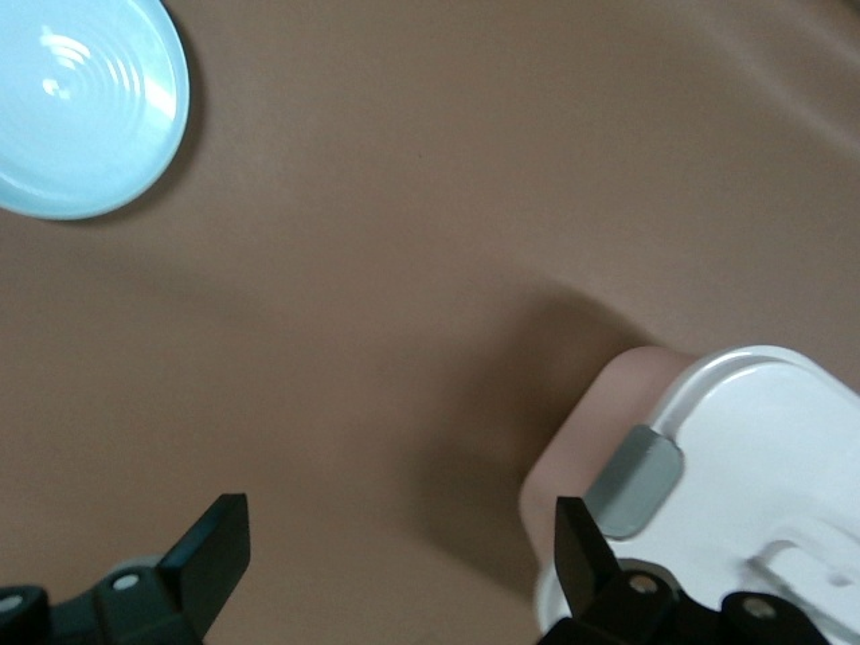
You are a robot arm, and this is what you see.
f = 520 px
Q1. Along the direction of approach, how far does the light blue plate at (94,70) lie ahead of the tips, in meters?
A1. 0.216 meters

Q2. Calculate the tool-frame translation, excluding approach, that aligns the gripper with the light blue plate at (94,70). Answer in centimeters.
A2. left by 22.7 centimeters / up by 22.4 centimeters

